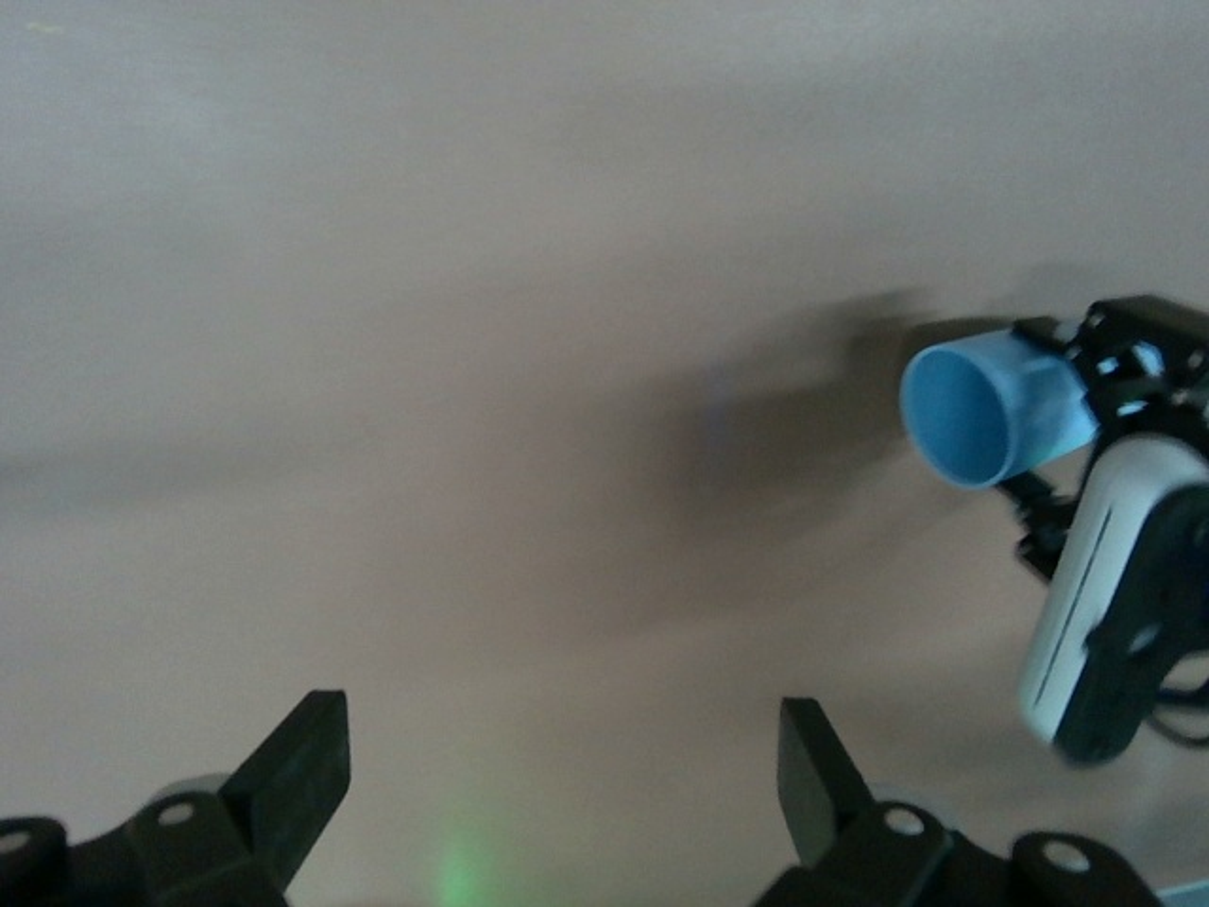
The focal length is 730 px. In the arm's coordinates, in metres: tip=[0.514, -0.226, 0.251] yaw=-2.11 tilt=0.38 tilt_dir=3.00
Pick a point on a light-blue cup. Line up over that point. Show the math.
Light-blue cup: pixel (979, 420)
Spot straight below the gripper: (516, 380)
Gap right in the picture: about 0.248 m
Gap up in the picture: about -0.027 m
Picture right, in the arm's axes = (cos(yaw), sin(yaw)) = (cos(-2.11), sin(-2.11)) = (-0.513, -0.858)
Picture up, in the arm's axes = (-sin(yaw), cos(yaw)) = (0.858, -0.513)
Move = gap right * picture right + gap up * picture up = 0.248 * (-0.513, -0.858) + (-0.027) * (0.858, -0.513) = (-0.150, -0.199) m
Target = tip + move = (0.514, -0.226) + (-0.150, -0.199) = (0.364, -0.425) m
Length of the move = sqrt((-0.150)^2 + (-0.199)^2) = 0.249 m
Already lined up (within 0.02 m)? 0.249 >= 0.02, so no
